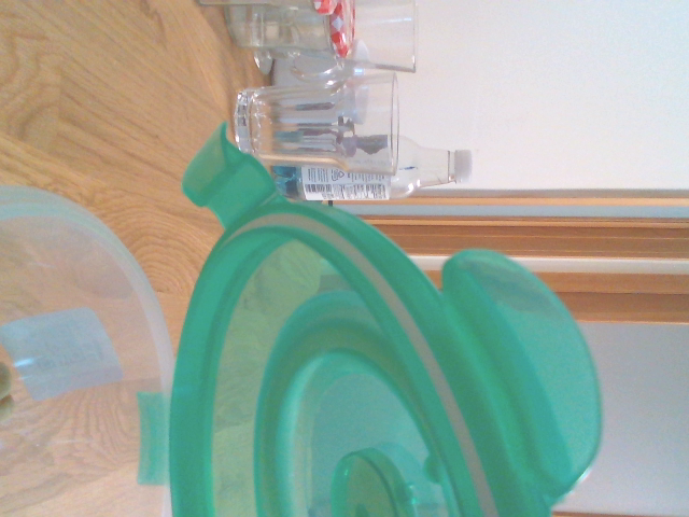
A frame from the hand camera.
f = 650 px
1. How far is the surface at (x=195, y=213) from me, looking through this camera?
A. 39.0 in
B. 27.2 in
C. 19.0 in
C
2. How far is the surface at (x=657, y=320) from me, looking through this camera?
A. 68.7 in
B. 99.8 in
B
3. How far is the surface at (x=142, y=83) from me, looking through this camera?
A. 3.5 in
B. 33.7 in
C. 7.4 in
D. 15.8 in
D
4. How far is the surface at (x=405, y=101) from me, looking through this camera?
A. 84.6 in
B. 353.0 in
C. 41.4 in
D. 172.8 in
C
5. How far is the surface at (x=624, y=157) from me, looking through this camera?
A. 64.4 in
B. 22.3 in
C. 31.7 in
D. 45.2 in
D
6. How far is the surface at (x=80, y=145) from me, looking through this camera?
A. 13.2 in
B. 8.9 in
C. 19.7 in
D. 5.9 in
A
